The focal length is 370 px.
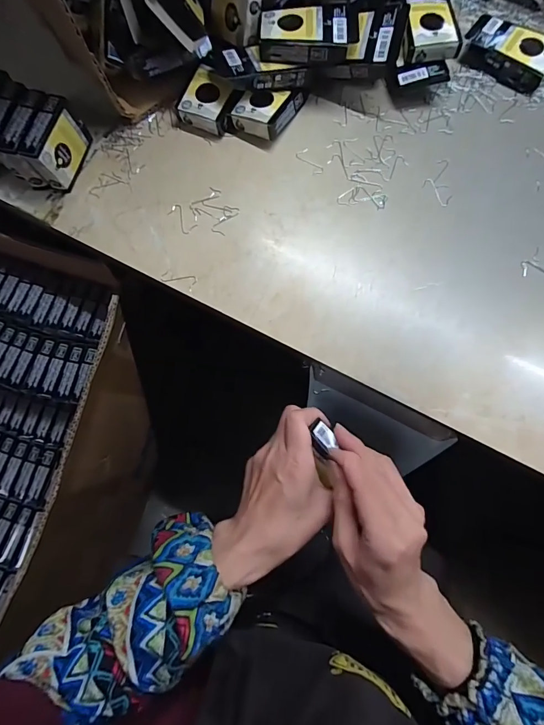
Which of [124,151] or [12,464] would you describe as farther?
[12,464]

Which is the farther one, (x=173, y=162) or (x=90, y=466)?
(x=90, y=466)

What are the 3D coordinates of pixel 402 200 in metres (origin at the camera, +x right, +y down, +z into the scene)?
(0.138, -0.171, 0.374)

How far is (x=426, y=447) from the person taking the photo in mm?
357

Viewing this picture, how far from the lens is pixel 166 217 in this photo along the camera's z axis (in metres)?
0.385

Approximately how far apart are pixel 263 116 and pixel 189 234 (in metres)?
0.145

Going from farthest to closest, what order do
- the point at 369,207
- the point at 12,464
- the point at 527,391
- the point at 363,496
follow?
1. the point at 12,464
2. the point at 369,207
3. the point at 527,391
4. the point at 363,496

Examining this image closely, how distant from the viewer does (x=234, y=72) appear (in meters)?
0.356

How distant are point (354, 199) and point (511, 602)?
86.9 centimetres

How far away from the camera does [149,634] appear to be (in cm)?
28.0

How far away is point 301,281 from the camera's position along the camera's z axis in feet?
1.191

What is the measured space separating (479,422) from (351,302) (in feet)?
0.517

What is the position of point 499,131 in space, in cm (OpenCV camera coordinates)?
(25.3, -25.8, 38.5)

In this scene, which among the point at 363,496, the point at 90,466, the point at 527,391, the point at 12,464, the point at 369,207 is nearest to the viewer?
the point at 363,496

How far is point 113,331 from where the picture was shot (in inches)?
16.93

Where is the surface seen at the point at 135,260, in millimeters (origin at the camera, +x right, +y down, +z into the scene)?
(-138, -106, 378)

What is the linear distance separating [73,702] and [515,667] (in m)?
0.313

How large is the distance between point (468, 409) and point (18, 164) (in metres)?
0.490

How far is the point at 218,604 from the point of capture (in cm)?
28.8

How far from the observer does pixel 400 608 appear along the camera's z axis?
0.277 m

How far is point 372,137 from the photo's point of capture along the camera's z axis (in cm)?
39.0

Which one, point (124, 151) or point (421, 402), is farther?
point (124, 151)

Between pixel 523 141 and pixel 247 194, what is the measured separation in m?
0.309
